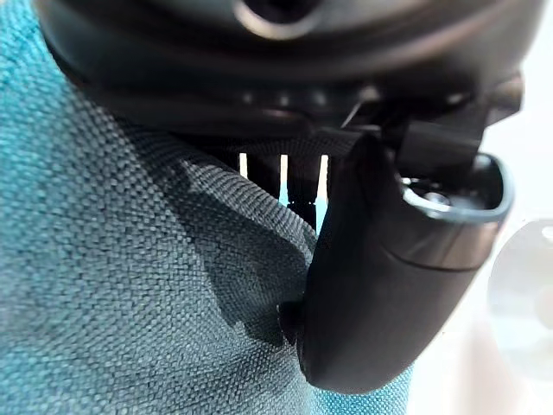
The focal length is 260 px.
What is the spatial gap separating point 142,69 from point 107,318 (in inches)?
2.17

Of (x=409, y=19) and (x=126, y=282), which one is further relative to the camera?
(x=126, y=282)

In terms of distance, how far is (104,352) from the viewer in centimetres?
6.2

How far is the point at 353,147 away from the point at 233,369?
0.247 ft

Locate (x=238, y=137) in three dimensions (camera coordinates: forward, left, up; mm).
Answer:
(64, 12, 21)

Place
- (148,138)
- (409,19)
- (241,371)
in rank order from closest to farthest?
1. (409,19)
2. (148,138)
3. (241,371)

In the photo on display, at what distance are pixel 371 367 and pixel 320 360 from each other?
0.048 ft

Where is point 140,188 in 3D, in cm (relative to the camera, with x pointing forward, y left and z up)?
(6.3, 3.6, 0.8)

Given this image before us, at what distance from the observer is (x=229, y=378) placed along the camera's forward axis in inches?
3.17

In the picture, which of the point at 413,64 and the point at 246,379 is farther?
the point at 246,379

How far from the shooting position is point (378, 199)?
0.176 feet

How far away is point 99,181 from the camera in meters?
0.059

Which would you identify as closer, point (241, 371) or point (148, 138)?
point (148, 138)

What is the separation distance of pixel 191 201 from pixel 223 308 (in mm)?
33

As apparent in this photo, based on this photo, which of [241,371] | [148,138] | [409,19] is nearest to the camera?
[409,19]

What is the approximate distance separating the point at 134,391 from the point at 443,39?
0.331ft

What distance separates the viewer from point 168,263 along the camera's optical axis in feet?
0.221

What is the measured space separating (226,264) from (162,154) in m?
0.034

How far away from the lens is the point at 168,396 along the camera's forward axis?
0.070m

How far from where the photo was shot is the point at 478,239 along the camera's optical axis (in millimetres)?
50

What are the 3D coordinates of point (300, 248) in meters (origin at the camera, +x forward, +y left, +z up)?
(0.089, -0.004, -0.009)

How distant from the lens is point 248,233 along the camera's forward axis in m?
0.077

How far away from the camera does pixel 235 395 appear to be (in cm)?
8.0
